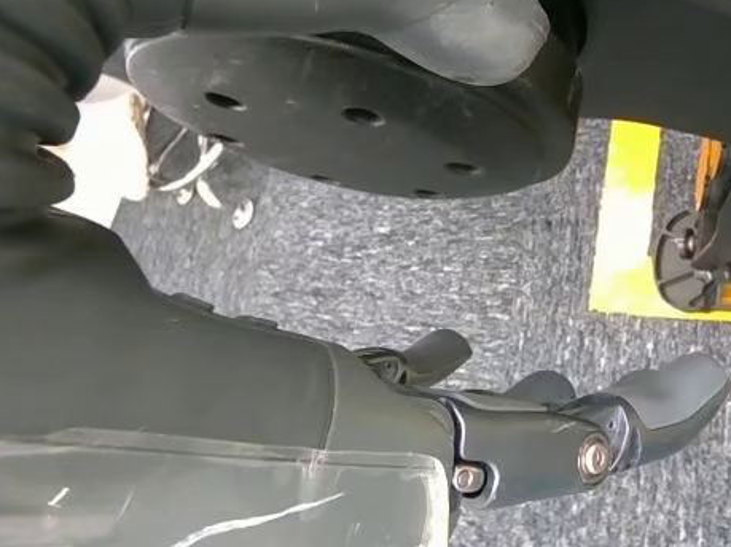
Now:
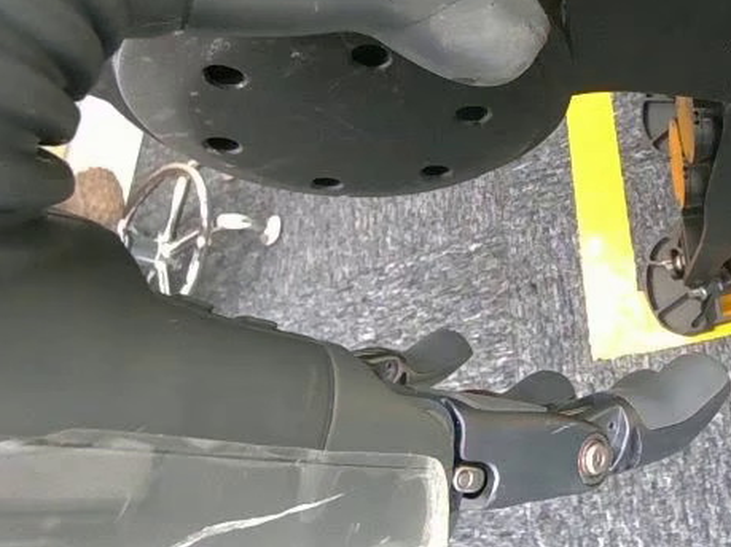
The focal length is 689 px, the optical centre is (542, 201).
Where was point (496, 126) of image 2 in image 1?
[496, 177]
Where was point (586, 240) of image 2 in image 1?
[609, 192]
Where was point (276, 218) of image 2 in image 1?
hidden
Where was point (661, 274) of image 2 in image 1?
[672, 247]
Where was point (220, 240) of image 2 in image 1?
hidden
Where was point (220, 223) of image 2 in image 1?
hidden
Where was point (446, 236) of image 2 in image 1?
hidden
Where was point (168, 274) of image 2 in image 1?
hidden
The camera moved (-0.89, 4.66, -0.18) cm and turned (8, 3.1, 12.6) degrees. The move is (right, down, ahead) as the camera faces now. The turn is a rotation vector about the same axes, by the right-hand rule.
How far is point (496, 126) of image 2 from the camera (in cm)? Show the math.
Match in image 1: (496, 177)
Lens distortion: small
Without the rotation = (496, 177) rotated by (-8, -3.1, -12.6) degrees = (465, 288)
Disparity in y = 288 - 126 = 162 px
Pixels from centre = 288 - 201 = 87 px
Depth = (focal length * move down - pixels from centre * move ahead) / disparity = (689 * 4.66 - 87 * (-0.18)) / 162 = (3210.74 - (-15.66)) / 162 = 3226.4 / 162 = 19.9 cm
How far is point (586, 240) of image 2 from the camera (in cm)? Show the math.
Match in image 1: (609, 192)
Lens distortion: small
Without the rotation = (609, 192) rotated by (-8, -3.1, -12.6) degrees = (579, 277)
Disparity in y = 277 - 240 = 37 px
Pixels from centre = 277 - 201 = 76 px
Depth = (focal length * move down - pixels from centre * move ahead) / disparity = (689 * 4.66 - 76 * (-0.18)) / 37 = (3210.74 - (-13.68)) / 37 = 3224.42 / 37 = 87.1 cm
